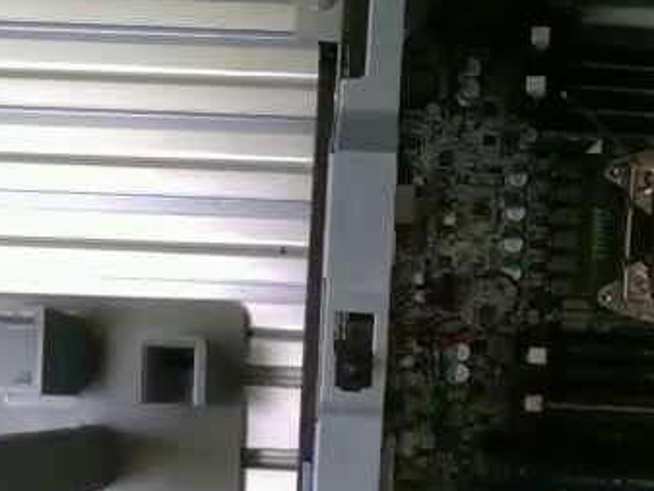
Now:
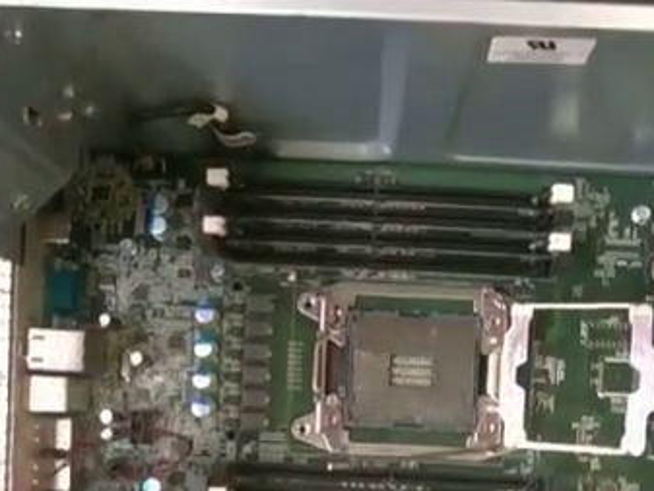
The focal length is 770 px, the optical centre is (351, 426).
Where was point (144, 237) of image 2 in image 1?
[448, 103]
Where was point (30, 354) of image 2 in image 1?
hidden
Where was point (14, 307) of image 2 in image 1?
hidden
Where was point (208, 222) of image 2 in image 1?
[530, 81]
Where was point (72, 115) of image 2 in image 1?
out of view
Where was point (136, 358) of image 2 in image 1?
[450, 220]
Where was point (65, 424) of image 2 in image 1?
hidden
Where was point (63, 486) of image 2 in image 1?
hidden
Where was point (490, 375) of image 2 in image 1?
out of view
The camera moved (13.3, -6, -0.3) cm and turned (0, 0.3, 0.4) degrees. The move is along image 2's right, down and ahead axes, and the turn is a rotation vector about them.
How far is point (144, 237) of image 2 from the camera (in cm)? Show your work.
Match in image 1: (448, 103)
Lens distortion: small
Without the rotation = (448, 103) rotated by (0, -0.3, -0.4) degrees = (442, 103)
Shift in x = 442 - 144 = 298 px
Pixels from centre = 442 - 351 = 91 px
Depth = (focal length · move right - pixels from centre · move ahead) / shift = (770 · 13.3 - 91 · (-0.3)) / 298 = (10241 - (-27.3)) / 298 = 10268.3 / 298 = 34.5 cm
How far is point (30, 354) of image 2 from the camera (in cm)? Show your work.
Match in image 1: hidden, so can't triangulate
Depth by eye ≈ 31.4 cm
